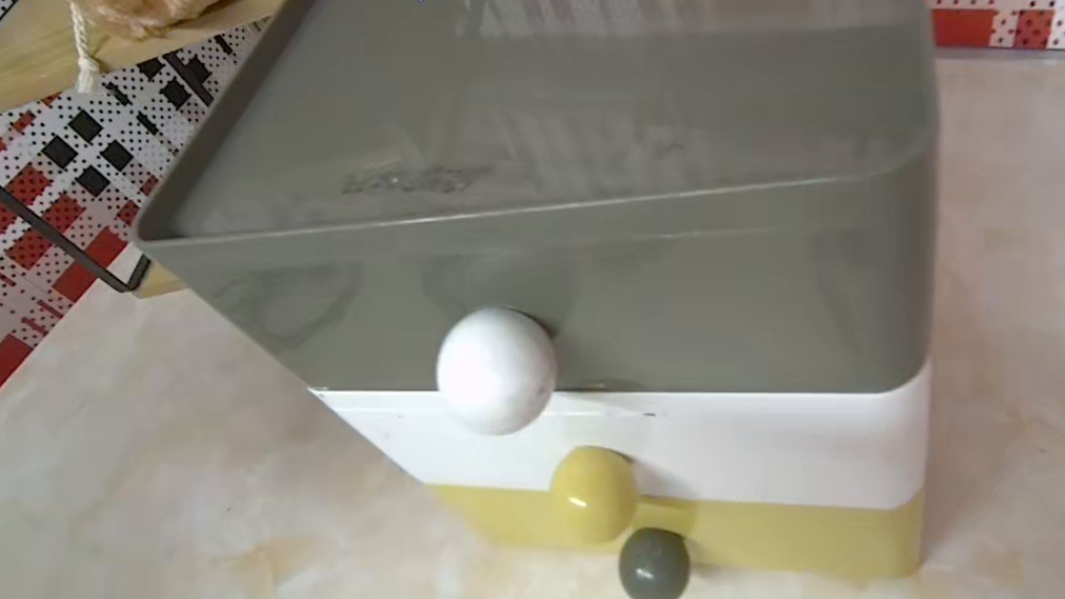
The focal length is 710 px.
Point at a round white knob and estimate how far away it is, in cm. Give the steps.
Position in the image: (498, 361)
Opposite edges: (453, 326), (540, 413)
Size in pixels = √((540 - 453)² + (413 - 326)²) = 123 px
Physical size ≈ 2.8 cm
Depth = focal length × physical size / size in pixels = 710 × 2.8 / 123 = 16.2 cm
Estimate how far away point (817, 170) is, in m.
0.131
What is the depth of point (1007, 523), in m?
0.282
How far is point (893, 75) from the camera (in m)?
0.138
